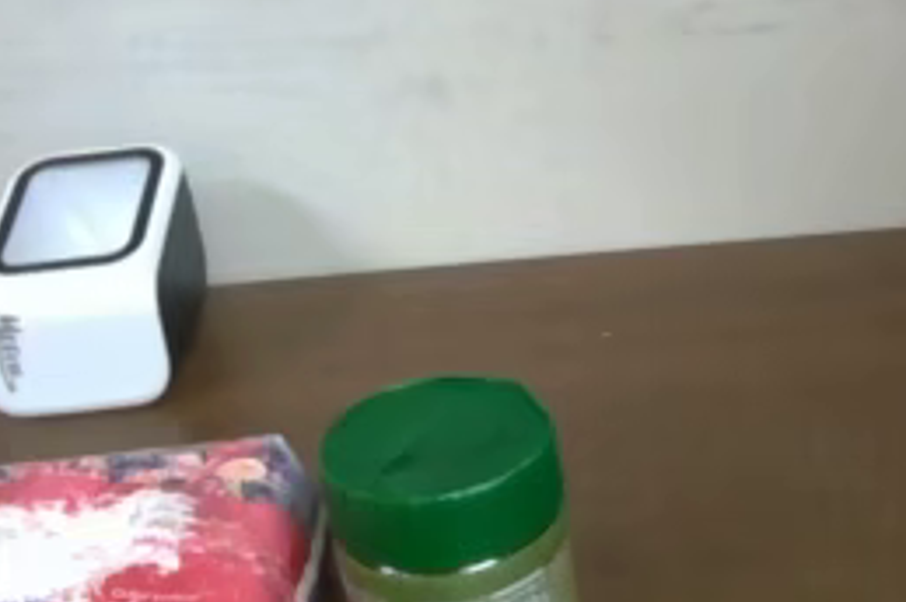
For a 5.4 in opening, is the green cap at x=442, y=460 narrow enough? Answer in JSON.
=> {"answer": true}
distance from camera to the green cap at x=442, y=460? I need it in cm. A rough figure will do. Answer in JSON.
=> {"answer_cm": 30}
